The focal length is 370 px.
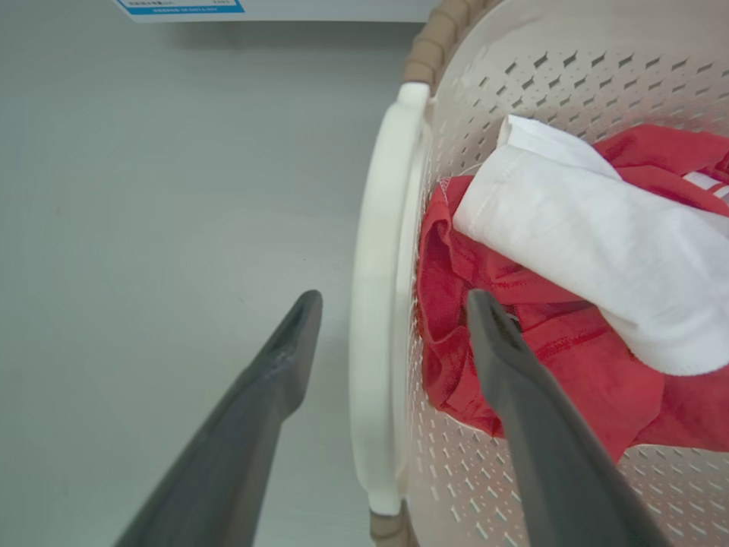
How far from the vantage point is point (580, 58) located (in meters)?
0.15

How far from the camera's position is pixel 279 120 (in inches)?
10.74

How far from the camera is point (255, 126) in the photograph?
0.896 feet

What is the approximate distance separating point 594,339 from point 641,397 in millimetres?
31

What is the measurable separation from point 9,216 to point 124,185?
87 millimetres

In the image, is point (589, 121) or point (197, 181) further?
point (197, 181)

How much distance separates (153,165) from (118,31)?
10.3 cm

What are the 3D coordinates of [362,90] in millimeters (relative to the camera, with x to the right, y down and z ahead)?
(-1, -131, 271)

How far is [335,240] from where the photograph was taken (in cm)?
26.6

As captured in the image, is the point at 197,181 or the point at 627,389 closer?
the point at 627,389

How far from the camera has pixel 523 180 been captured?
6.04 inches

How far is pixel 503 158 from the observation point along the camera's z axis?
159 mm

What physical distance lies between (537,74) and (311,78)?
0.562 feet

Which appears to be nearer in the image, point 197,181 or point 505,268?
point 505,268

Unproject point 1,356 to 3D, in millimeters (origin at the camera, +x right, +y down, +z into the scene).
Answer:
(-257, 59, 268)

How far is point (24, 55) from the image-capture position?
27.9 cm

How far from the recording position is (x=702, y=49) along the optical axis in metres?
0.13

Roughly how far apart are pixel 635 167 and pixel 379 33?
19.6 cm

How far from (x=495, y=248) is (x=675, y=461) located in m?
0.20

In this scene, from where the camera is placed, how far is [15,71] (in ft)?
0.91

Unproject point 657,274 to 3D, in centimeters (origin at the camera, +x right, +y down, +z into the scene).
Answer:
(11.3, 0.0, 13.3)
